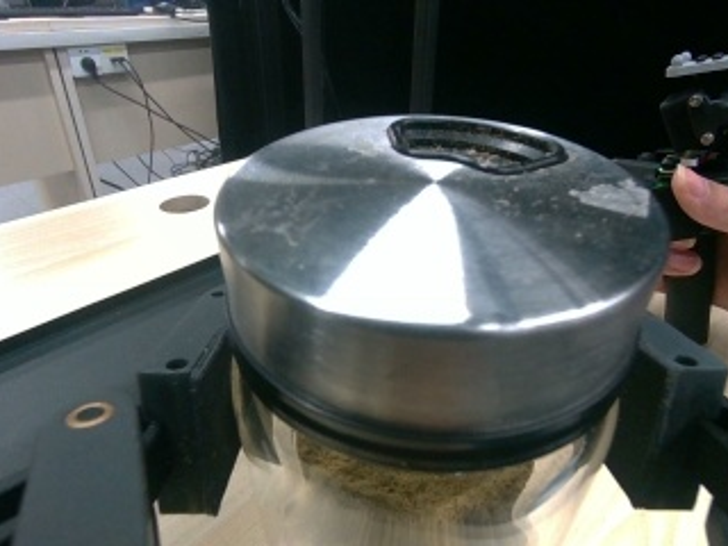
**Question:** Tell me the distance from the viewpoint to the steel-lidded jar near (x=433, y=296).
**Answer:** 54 mm.

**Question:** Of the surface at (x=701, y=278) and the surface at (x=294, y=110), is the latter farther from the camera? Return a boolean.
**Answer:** True

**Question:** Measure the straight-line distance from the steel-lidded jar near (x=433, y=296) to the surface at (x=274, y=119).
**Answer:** 1445 mm.

